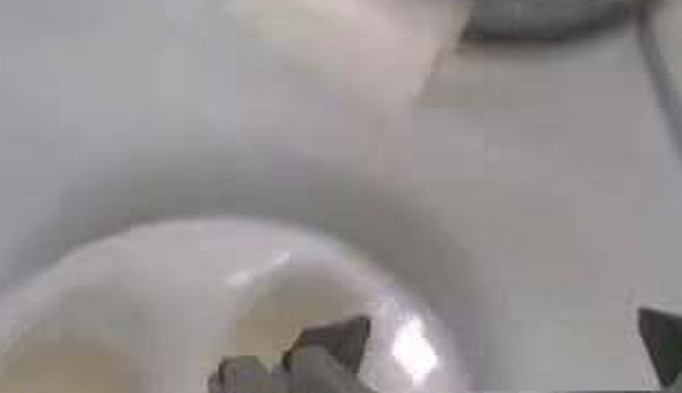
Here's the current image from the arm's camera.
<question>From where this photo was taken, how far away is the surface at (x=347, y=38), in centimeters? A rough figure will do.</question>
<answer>28</answer>
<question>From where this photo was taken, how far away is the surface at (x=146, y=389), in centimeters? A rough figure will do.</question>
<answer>46</answer>
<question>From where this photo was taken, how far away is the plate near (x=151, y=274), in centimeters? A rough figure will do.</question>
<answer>45</answer>
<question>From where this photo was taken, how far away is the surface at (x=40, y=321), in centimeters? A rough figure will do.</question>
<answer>44</answer>
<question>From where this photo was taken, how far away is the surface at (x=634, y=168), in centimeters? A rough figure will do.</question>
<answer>48</answer>
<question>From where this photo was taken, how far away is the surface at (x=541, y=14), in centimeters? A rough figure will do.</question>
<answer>31</answer>
